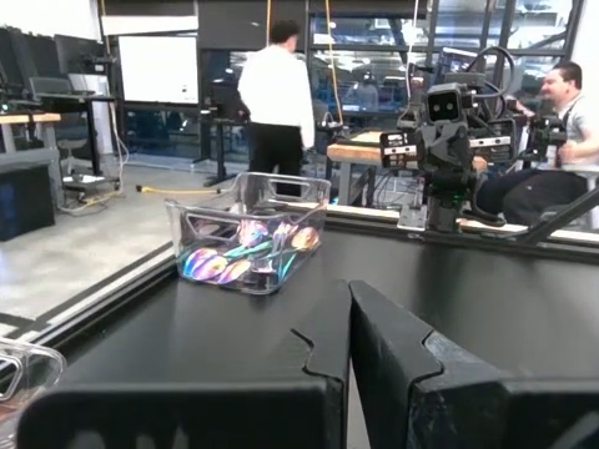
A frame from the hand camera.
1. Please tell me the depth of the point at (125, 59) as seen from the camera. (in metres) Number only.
4.42
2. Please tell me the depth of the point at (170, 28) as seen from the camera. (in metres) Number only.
4.48
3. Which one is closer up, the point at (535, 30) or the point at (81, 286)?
point at (81, 286)
